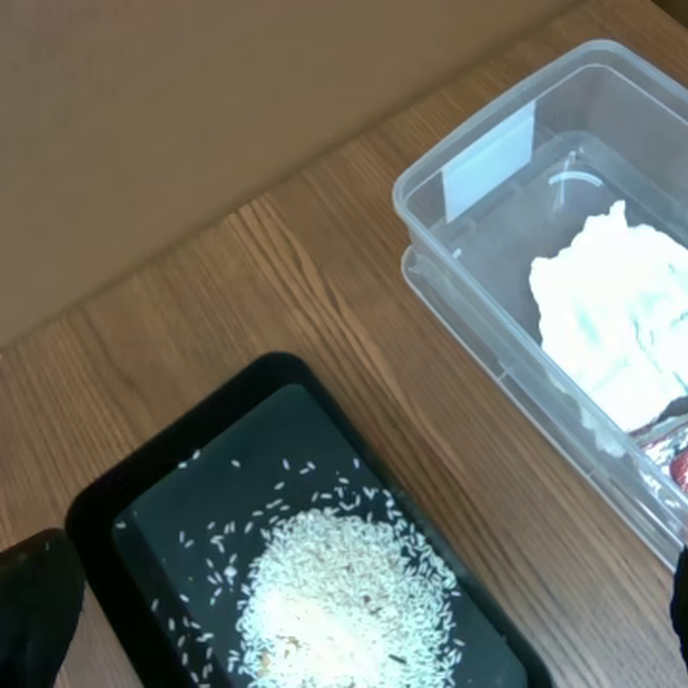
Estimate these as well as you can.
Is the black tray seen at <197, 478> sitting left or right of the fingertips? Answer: Confirmed: left.
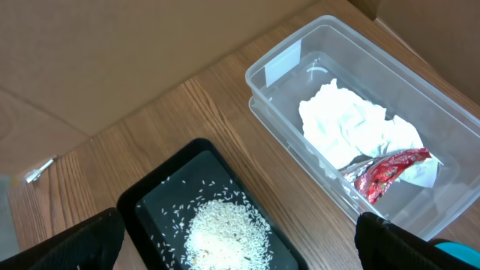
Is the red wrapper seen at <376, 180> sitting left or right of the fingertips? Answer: Confirmed: right.
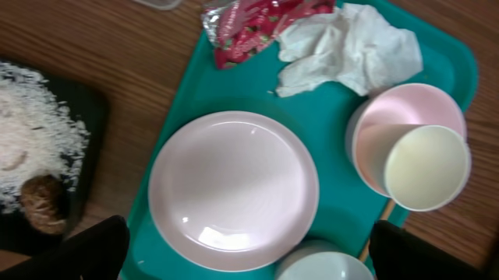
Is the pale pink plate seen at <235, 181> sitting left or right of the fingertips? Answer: Confirmed: left.
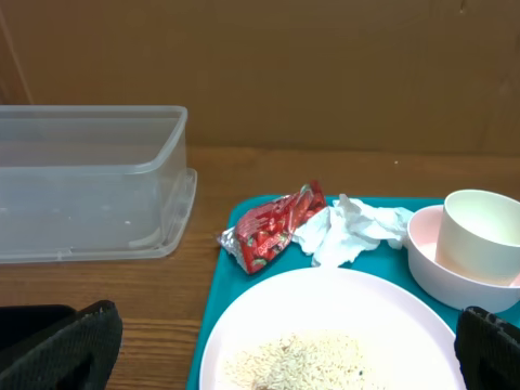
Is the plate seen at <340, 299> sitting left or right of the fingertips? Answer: Confirmed: right.
